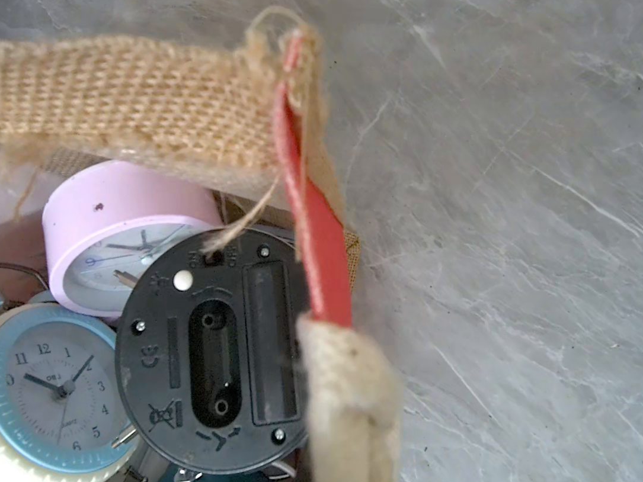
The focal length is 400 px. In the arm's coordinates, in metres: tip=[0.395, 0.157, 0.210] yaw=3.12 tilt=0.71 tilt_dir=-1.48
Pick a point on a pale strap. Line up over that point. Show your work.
Pale strap: at (361, 479)
Going straight down, the gripper lands at: (352, 371)
Error right in the picture ~ 0.008 m
Error up in the picture ~ 0.000 m
Picture right, in the arm's axes = (cos(yaw), sin(yaw)) = (cos(3.12), sin(3.12)) = (-1.000, 0.022)
Picture up, in the arm's axes = (-sin(yaw), cos(yaw)) = (-0.022, -1.000)
Move = error right * picture right + error up * picture up = 0.008 * (-1.000, 0.022) + 0.000 * (-0.022, -1.000) = (-0.008, 0.000) m
Goal = tip + move = (0.395, 0.157) + (-0.008, 0.000) = (0.387, 0.157) m
Length of the move = sqrt((-0.008)**2 + 0.000**2) = 0.008 m
Lined up already (within 0.02 m)? 0.008 < 0.02, so yes
